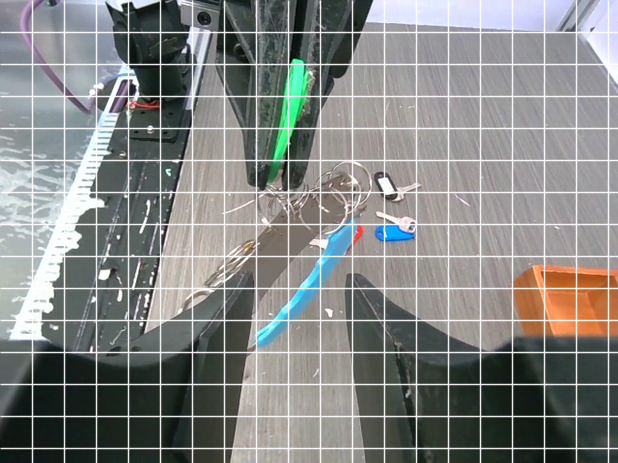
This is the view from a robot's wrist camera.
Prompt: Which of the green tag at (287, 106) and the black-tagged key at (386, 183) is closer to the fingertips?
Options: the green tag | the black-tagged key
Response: the green tag

